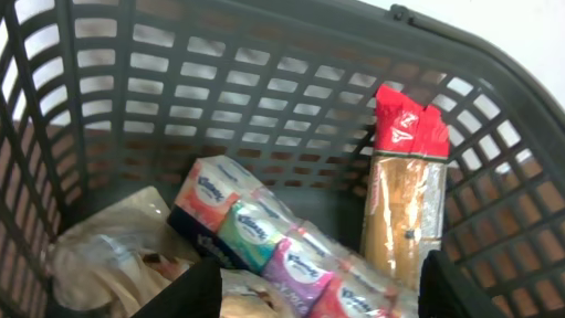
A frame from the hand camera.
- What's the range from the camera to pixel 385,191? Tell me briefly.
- It's roughly 14.0 inches from the lens.
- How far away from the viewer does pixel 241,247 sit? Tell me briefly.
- About 12.1 inches.
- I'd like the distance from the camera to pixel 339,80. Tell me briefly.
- Roughly 12.3 inches.
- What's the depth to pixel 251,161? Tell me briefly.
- Approximately 14.6 inches.
